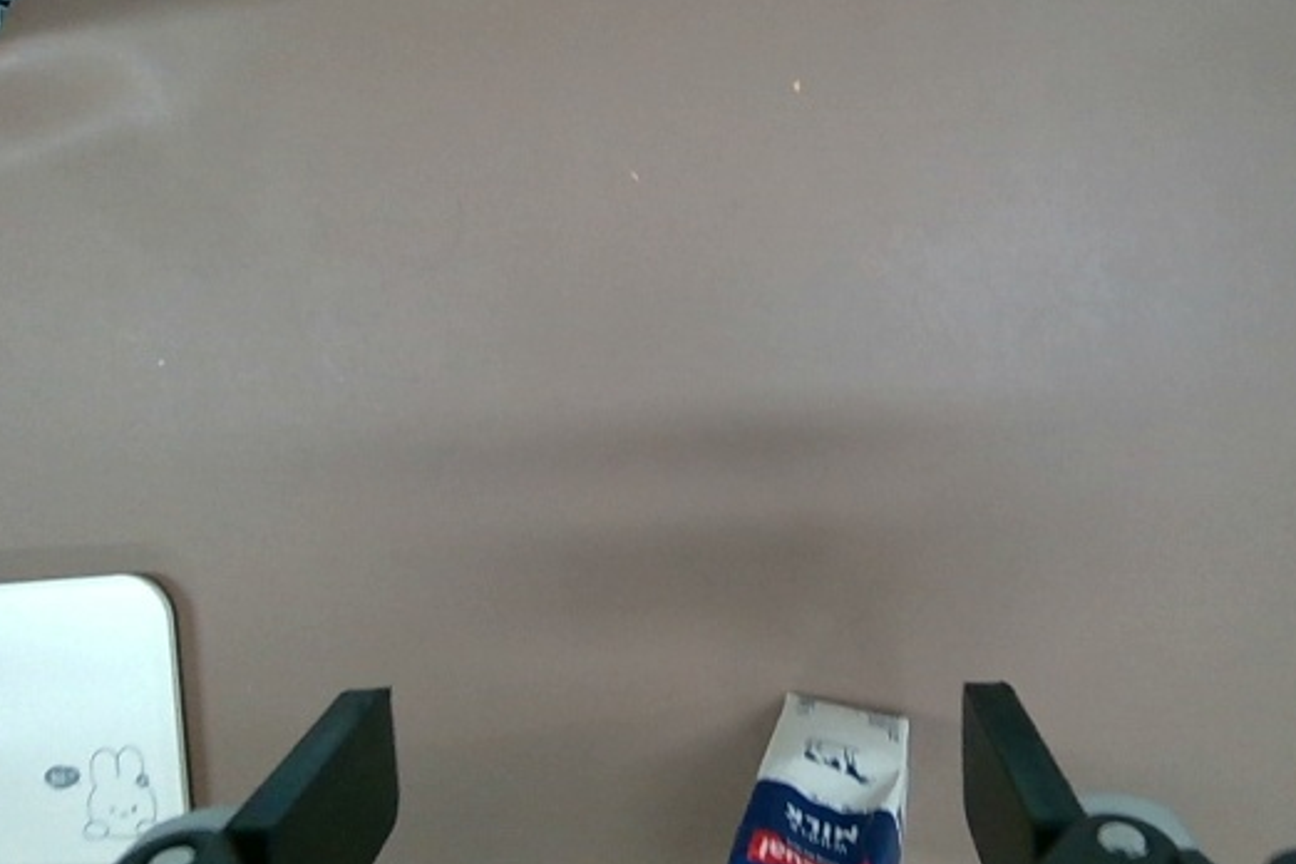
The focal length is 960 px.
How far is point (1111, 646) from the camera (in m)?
0.556
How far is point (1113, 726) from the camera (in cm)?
55.6
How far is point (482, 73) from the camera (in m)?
0.623
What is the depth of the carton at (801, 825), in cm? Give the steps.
Real size: about 7.9 cm
Edges: (745, 816), (902, 842)
Apparent size = sqrt((902 - 745)^2 + (842 - 816)^2) = 159 px
Distance = focal length * real size / apparent size = 960 * 7.9 / 159 = 47.7 cm
